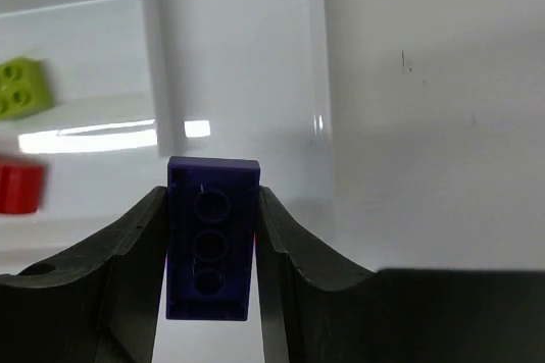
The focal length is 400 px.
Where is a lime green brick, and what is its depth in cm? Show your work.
Position in the image: (15, 89)
Opposite edges: (6, 62), (24, 115)
Apparent size = sqrt((24 - 6)**2 + (115 - 62)**2) = 56 px
Real size ~ 3.3 cm
Distance from the camera = focal length * real size / apparent size = 400 * 3.3 / 56 = 23.6 cm
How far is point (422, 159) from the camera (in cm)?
24.5
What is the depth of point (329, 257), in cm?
8.2
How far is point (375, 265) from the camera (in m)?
0.25
